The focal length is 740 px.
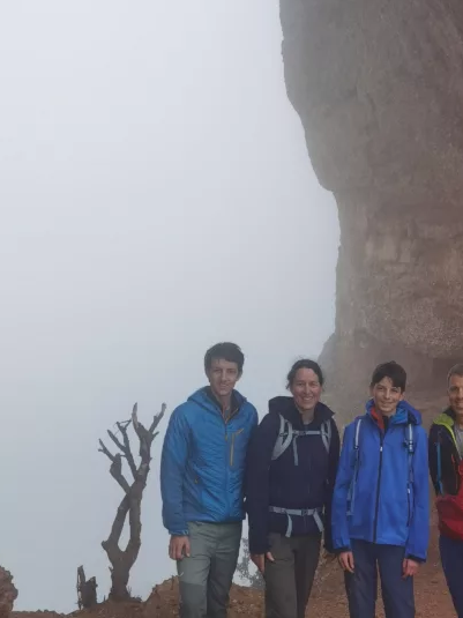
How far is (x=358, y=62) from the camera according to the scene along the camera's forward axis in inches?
752

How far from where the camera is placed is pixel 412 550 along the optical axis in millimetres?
6361

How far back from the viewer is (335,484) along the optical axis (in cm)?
645

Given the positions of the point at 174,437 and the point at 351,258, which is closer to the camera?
the point at 174,437

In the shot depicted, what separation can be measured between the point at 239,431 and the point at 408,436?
1448 mm

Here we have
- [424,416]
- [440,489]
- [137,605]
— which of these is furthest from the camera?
[424,416]

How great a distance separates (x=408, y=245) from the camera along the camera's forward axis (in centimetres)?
1903

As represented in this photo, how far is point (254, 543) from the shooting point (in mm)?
6387

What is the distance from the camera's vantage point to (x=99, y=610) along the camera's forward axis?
13064 mm

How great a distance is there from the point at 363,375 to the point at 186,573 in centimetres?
1589

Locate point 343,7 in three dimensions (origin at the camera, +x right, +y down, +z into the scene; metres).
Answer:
(3.02, -8.08, 19.03)

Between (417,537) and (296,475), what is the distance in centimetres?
108

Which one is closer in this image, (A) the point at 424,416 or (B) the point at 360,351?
(A) the point at 424,416

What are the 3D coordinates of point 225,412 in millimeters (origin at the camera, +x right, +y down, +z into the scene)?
(-47, 900, 6859)

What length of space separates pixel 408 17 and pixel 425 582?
11.4m

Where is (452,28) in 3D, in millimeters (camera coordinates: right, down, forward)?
(4473, -5658, 14360)

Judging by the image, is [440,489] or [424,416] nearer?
[440,489]

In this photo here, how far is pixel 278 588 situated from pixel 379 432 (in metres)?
1.51

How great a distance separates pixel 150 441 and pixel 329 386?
11.0 meters

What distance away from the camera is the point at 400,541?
629cm

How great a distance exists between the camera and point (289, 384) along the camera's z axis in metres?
6.53

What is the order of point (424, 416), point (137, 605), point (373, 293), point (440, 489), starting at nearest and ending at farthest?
point (440, 489), point (137, 605), point (424, 416), point (373, 293)

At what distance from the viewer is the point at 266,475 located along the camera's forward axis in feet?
21.3
